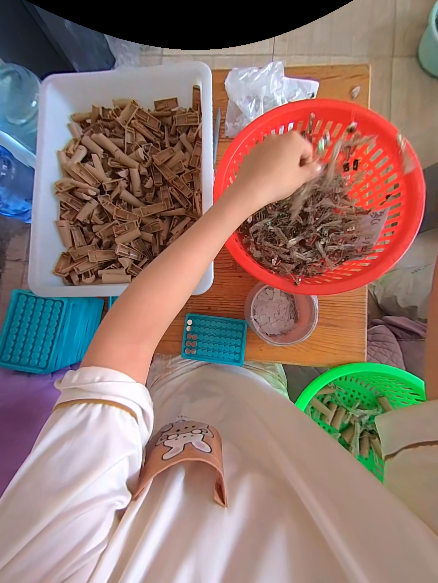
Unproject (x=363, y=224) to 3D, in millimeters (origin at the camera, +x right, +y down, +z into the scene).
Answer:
(284, -133, 392)

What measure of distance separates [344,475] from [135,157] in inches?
22.50

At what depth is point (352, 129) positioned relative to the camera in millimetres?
325

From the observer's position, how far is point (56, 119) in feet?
1.239

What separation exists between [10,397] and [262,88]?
0.687 m

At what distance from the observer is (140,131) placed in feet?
1.279

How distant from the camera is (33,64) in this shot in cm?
79.7

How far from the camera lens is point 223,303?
44.6 centimetres

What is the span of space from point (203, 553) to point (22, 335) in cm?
40.3

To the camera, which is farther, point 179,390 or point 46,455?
point 179,390

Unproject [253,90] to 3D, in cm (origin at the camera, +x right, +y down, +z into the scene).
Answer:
(6.5, -38.7, 38.3)

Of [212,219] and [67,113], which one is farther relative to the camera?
[67,113]

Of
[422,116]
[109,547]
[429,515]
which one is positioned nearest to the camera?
[109,547]

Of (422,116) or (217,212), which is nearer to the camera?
(217,212)

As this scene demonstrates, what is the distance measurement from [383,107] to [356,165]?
1040mm

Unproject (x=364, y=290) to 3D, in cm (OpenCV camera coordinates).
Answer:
(30.6, -0.2, 41.9)

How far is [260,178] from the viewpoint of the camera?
0.202 m

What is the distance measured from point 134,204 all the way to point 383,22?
1550 mm

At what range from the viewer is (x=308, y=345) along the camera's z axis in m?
0.427

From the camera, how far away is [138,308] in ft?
0.674

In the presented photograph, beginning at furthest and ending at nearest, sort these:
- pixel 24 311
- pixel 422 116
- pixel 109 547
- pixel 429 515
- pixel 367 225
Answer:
pixel 422 116 > pixel 367 225 > pixel 24 311 > pixel 429 515 > pixel 109 547

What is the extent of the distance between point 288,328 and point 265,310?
0.189ft

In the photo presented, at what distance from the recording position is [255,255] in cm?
39.8
